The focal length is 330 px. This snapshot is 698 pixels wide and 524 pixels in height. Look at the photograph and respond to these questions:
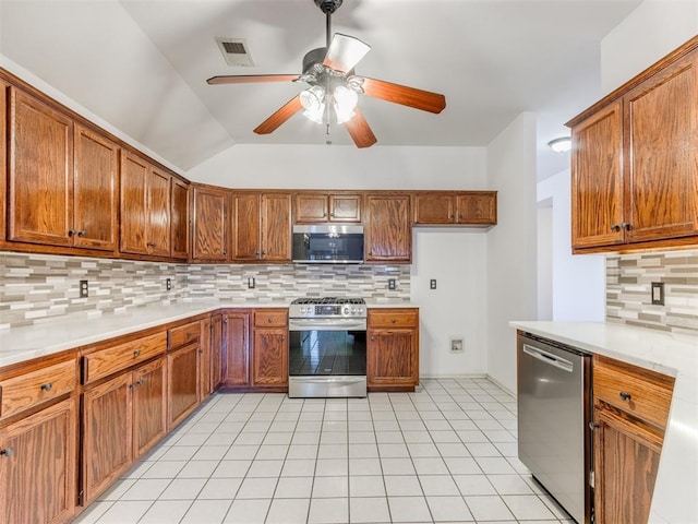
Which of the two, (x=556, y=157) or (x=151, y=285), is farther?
(x=556, y=157)

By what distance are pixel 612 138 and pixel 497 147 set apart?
1.93m

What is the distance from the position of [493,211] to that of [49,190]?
3.55 m

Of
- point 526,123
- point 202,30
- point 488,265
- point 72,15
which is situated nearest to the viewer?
point 72,15

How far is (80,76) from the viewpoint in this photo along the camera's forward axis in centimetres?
197

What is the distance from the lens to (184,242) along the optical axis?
3205 mm

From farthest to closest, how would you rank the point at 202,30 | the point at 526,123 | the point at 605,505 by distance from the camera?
the point at 526,123, the point at 202,30, the point at 605,505

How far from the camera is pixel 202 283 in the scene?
12.1 ft

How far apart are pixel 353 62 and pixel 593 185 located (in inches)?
56.4

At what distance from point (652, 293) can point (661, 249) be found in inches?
10.1

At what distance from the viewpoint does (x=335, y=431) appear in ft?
8.04

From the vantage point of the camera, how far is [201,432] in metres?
2.43

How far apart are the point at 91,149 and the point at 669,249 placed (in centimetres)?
319

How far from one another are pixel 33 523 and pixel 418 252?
11.1ft

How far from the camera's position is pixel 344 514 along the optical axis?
1.62 metres

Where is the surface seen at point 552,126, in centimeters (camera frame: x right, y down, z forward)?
(202, -135, 325)

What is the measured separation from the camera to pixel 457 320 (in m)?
3.74

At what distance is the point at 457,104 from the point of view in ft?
9.37

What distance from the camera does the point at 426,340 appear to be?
3.73 metres

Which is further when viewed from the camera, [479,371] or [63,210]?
[479,371]

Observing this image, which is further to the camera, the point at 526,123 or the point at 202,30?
the point at 526,123

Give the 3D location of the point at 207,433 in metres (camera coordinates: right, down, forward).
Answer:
(-1.04, 1.27, 2.42)

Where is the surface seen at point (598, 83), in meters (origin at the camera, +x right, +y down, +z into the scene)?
(1.93, -1.38, 2.53)
